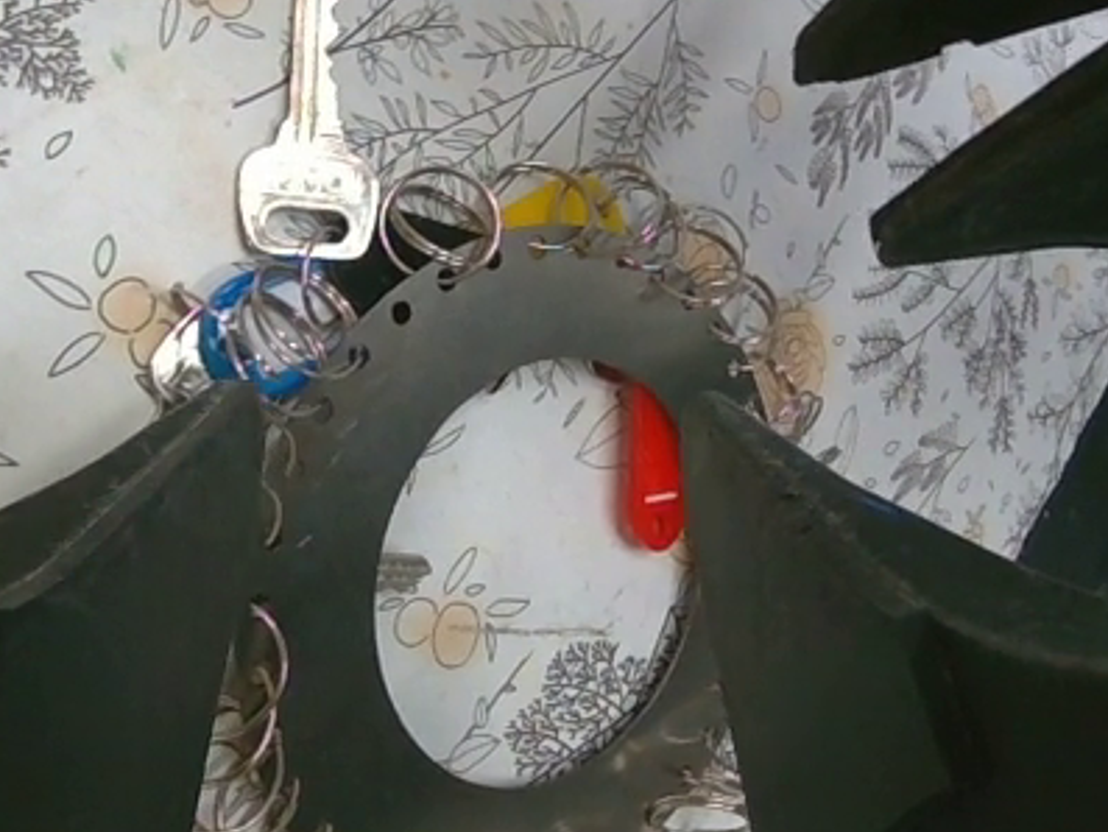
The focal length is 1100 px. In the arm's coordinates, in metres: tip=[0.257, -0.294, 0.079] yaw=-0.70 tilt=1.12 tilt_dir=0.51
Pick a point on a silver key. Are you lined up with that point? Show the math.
Silver key: pixel (305, 174)
Where the gripper would land if it went straight down: (302, 412)
Gap right in the picture ≈ 0.004 m
Gap up in the picture ≈ 0.044 m
Picture right, in the arm's axes = (cos(yaw), sin(yaw)) = (cos(-0.70), sin(-0.70)) = (0.765, -0.644)
Picture up, in the arm's axes = (-sin(yaw), cos(yaw)) = (0.644, 0.765)
Move = gap right × picture right + gap up × picture up = 0.004 × (0.765, -0.644) + 0.044 × (0.644, 0.765) = (0.031, 0.031) m
Target = tip + move = (0.257, -0.294) + (0.031, 0.031) = (0.288, -0.263) m
Length of the move = √(0.031² + 0.031²) = 0.044 m
Lined up (within 0.02 m)? 0.044 ≥ 0.02, so no
